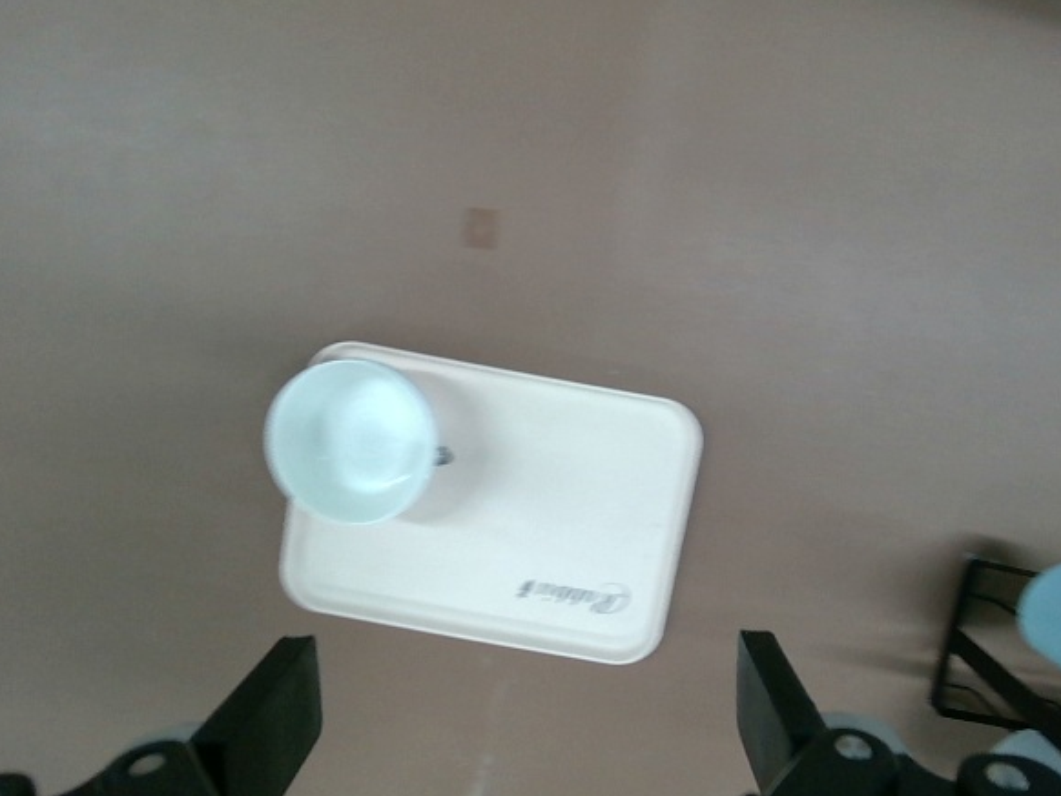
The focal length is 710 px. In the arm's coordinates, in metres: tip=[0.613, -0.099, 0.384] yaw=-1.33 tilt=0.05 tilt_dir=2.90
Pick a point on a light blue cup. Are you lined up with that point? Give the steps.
Light blue cup: pixel (349, 434)
Going straight down, the gripper lands at: (575, 393)
Error right in the picture ≈ -0.172 m
Error up in the picture ≈ -0.026 m
Picture right, in the arm's axes = (cos(yaw), sin(yaw)) = (cos(-1.33), sin(-1.33)) = (0.238, -0.971)
Picture up, in the arm's axes = (-sin(yaw), cos(yaw)) = (0.971, 0.238)
Move = error right × picture right + error up × picture up = -0.172 × (0.238, -0.971) + (-0.026) × (0.971, 0.238) = (-0.066, 0.161) m
Goal = tip + move = (0.613, -0.099) + (-0.066, 0.161) = (0.547, 0.062) m
Distance to move = √((-0.066)² + 0.161²) = 0.174 m
Lined up (within 0.02 m)? 0.174 ≥ 0.02, so no
